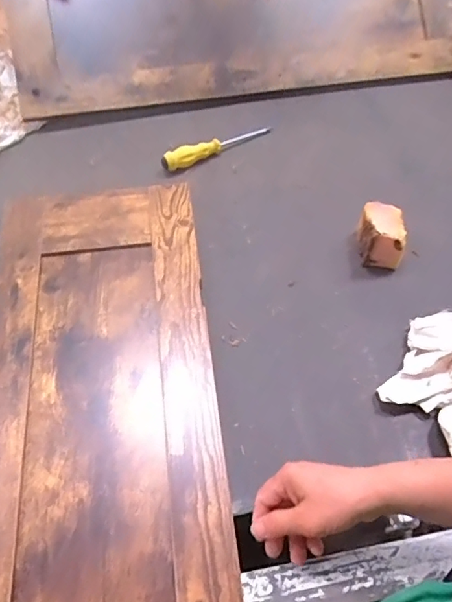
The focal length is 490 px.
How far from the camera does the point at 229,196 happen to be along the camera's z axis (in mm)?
755

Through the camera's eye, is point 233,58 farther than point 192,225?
Yes

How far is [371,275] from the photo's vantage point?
0.665 metres

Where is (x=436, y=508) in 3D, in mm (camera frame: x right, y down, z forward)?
(172, 171, 402)

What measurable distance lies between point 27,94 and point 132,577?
759 mm

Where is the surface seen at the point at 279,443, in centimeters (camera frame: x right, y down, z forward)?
(5.9, 15.7, 53.3)

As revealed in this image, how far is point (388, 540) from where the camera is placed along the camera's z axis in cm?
49.4

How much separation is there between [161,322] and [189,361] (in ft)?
0.222

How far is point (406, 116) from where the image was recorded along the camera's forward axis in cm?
83.5

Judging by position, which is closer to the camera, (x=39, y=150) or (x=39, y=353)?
(x=39, y=353)

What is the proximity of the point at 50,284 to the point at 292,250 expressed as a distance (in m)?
0.332

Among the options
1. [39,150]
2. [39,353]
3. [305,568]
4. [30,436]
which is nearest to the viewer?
[305,568]

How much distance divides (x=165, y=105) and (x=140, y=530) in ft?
2.190

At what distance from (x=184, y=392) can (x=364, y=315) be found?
10.02 inches

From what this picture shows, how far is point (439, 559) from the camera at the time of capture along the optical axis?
1.549 feet

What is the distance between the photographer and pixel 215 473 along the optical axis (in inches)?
19.44

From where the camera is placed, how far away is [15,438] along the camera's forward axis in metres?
0.511

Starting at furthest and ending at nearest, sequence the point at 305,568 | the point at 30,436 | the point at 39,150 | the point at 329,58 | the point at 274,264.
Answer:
the point at 329,58, the point at 39,150, the point at 274,264, the point at 30,436, the point at 305,568

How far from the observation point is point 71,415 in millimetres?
533

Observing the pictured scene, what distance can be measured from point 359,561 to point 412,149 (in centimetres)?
63.0

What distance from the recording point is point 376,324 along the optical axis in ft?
2.070

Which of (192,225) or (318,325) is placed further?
(192,225)

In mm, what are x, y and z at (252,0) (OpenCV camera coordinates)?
(45, -526, 906)
